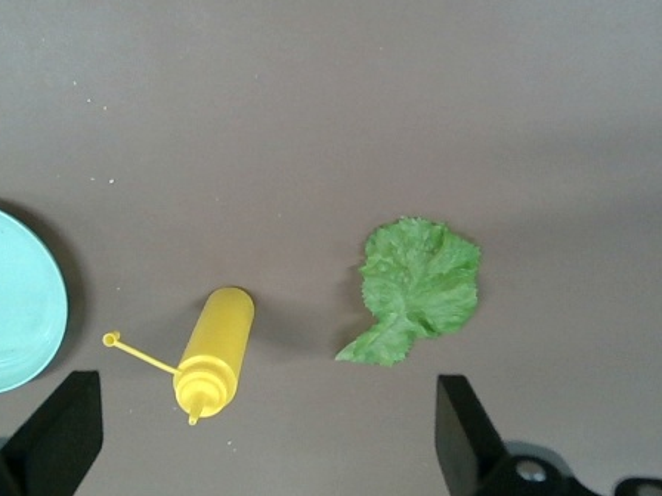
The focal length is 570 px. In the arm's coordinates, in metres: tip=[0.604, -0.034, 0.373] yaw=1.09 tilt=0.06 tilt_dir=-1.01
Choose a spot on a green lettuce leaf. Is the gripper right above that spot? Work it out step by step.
Green lettuce leaf: pixel (418, 272)
Going straight down, the gripper lands at: (309, 176)
Error right in the picture ≈ 0.102 m
Error up in the picture ≈ -0.092 m
Picture right, in the arm's axes = (cos(yaw), sin(yaw)) = (cos(1.09), sin(1.09)) = (0.462, 0.887)
Picture up, in the arm's axes = (-sin(yaw), cos(yaw)) = (-0.887, 0.462)
Move = error right × picture right + error up × picture up = 0.102 × (0.462, 0.887) + (-0.092) × (-0.887, 0.462) = (0.129, 0.048) m
Target = tip + move = (0.604, -0.034) + (0.129, 0.048) = (0.733, 0.014) m
Length of the move = √(0.129² + 0.048²) = 0.138 m
Lined up (within 0.02 m)? 0.138 ≥ 0.02, so no
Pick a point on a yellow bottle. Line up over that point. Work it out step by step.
Yellow bottle: pixel (209, 369)
Going straight down, the gripper lands at: (309, 176)
Error right in the picture ≈ -0.071 m
Error up in the picture ≈ -0.119 m
Picture right, in the arm's axes = (cos(yaw), sin(yaw)) = (cos(1.09), sin(1.09)) = (0.462, 0.887)
Picture up, in the arm's axes = (-sin(yaw), cos(yaw)) = (-0.887, 0.462)
Move = error right × picture right + error up × picture up = -0.071 × (0.462, 0.887) + (-0.119) × (-0.887, 0.462) = (0.073, -0.118) m
Target = tip + move = (0.604, -0.034) + (0.073, -0.118) = (0.677, -0.152) m
Length of the move = √(0.073² + (-0.118)²) = 0.139 m
Lined up to begin with (within 0.02 m)? 0.139 ≥ 0.02, so no
